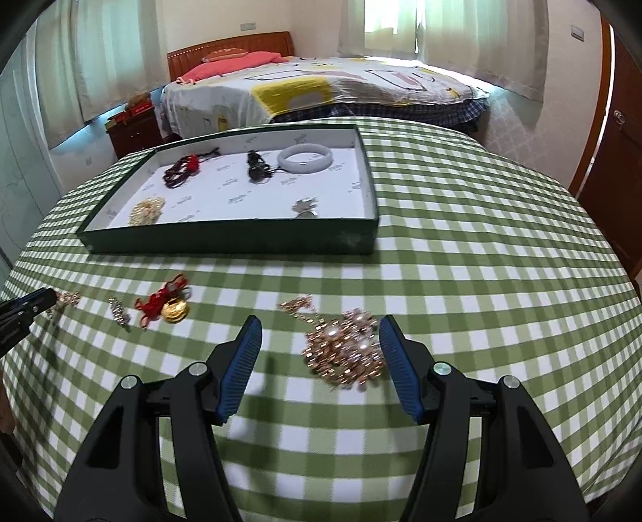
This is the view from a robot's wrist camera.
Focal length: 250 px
The actual distance between the spot at 291,299 and the spot at 200,294 is close to 6.9 centimetres.
For the spot at 148,204 versus the spot at 229,119, closer to the camera is the spot at 148,204.
In this image, the depth of the spot at 465,283 is roughly 16.5 centimetres.
